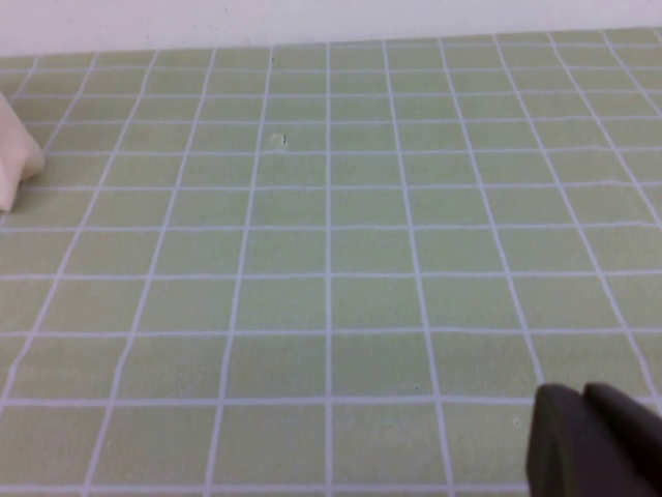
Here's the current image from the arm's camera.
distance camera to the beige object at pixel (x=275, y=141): 445 millimeters
